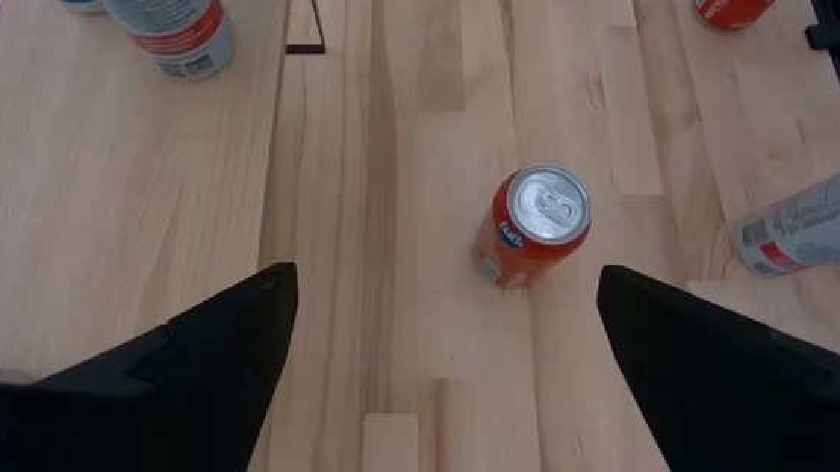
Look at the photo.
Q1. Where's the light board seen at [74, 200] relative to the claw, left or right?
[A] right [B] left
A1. [B] left

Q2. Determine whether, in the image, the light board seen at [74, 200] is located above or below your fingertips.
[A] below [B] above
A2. [B] above

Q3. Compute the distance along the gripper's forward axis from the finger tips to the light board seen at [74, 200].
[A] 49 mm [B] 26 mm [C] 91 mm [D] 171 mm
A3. [D] 171 mm

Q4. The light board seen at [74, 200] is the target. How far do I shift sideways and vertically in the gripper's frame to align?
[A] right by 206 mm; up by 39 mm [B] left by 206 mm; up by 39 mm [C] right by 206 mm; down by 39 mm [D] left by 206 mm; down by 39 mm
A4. [D] left by 206 mm; down by 39 mm

